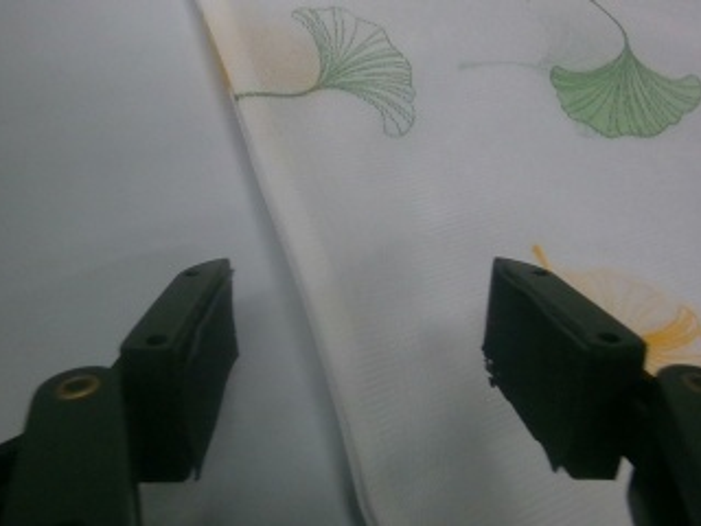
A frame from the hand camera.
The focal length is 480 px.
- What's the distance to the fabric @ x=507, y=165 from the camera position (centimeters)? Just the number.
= 15.3
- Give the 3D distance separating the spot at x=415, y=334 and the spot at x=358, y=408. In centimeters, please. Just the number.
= 2.5
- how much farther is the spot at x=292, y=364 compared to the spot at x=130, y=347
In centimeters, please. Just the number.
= 4.9
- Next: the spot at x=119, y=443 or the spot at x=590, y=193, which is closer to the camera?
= spot at x=119, y=443
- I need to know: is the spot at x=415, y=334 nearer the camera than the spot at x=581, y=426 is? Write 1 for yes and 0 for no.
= 0
